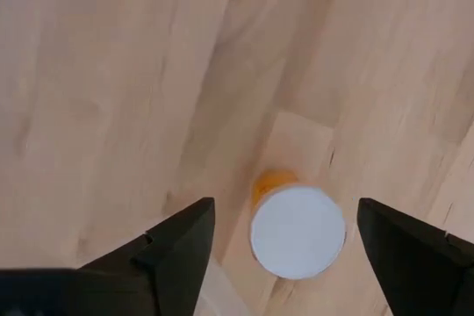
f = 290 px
Input: What distance is the white round cap @ (298, 223) from the camera at (cm)? Just the number.
Output: 13.0
Input: Any idea how wide the white round cap @ (298, 223) is (cm)? Just the number.
Output: 4.3
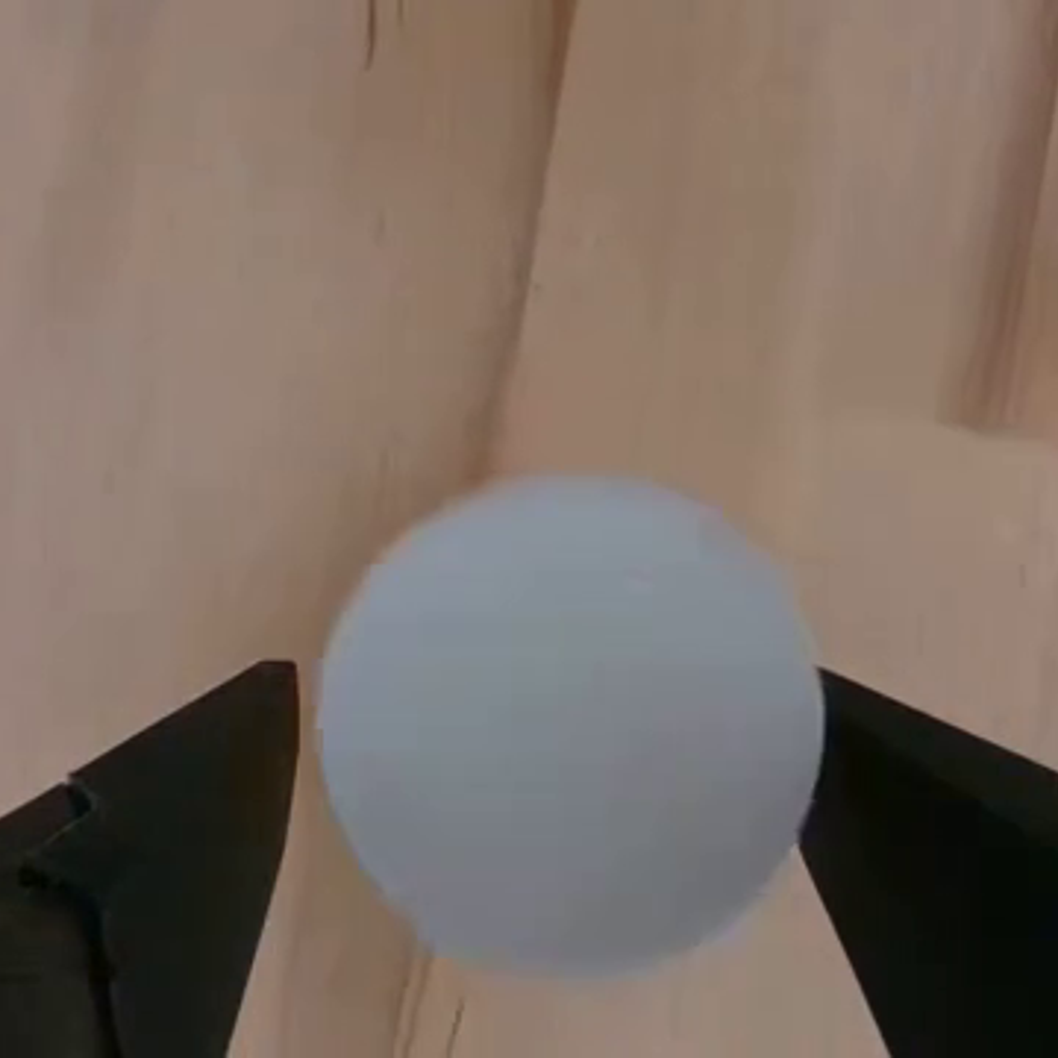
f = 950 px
Input: What distance is the white round cap @ (571, 695) from the camera at (cm)? Just the number.
Output: 8.7
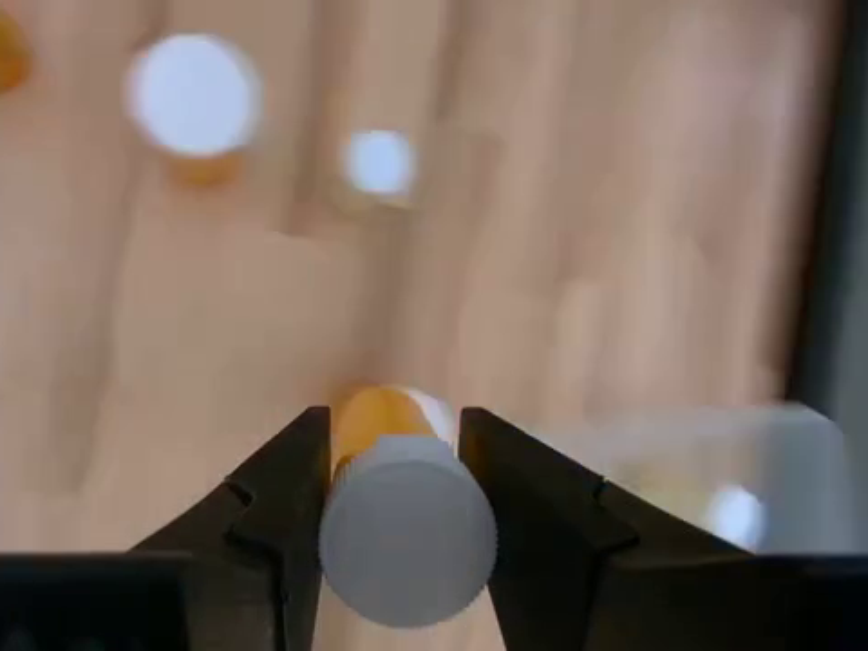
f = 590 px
Input: What distance is the white cap @ (409, 518) from the camera at (cm)? Just the number.
Output: 8.6
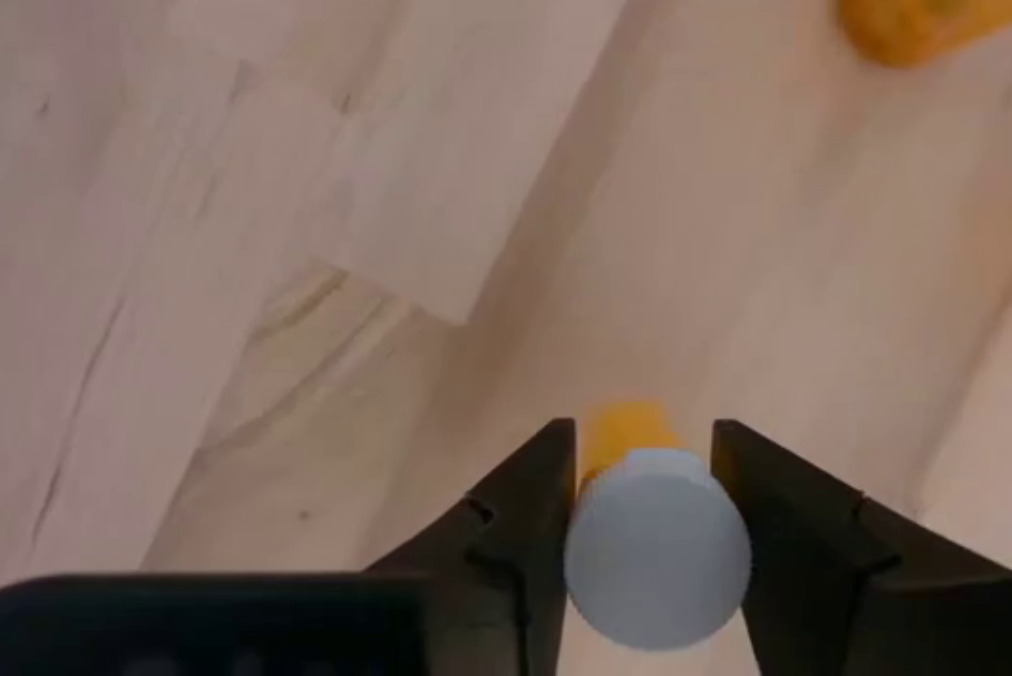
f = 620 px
Input: What distance is the white cap @ (659, 536) from the camera at (cm)? Just the number.
Output: 8.0
